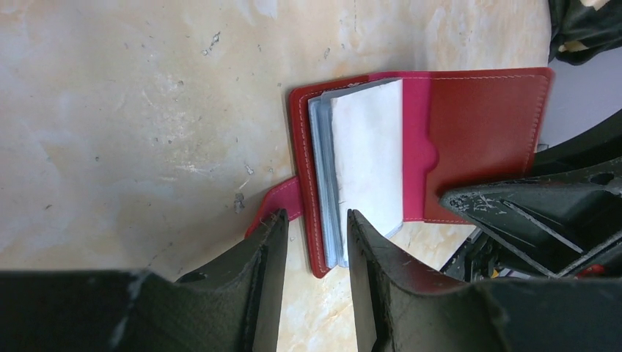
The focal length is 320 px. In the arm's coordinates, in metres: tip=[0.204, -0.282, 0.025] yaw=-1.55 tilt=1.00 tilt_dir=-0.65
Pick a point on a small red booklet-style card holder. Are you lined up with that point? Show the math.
Small red booklet-style card holder: pixel (474, 110)
Going straight down, the gripper lands at: (295, 211)
Gap right in the image: about 0.085 m
Gap up in the image: about 0.052 m
Image right, in the arm's axes = (cos(yaw), sin(yaw)) = (cos(-1.55), sin(-1.55)) = (0.021, -1.000)
Image up, in the arm's axes = (-sin(yaw), cos(yaw)) = (1.000, 0.021)
Move = gap right * image right + gap up * image up = 0.085 * (0.021, -1.000) + 0.052 * (1.000, 0.021) = (0.054, -0.084) m
Target = tip + move = (0.204, -0.282) + (0.054, -0.084) = (0.258, -0.366) m
Distance to move = sqrt(0.054^2 + (-0.084)^2) = 0.100 m
Lined up (within 0.02 m)? 0.100 >= 0.02, so no
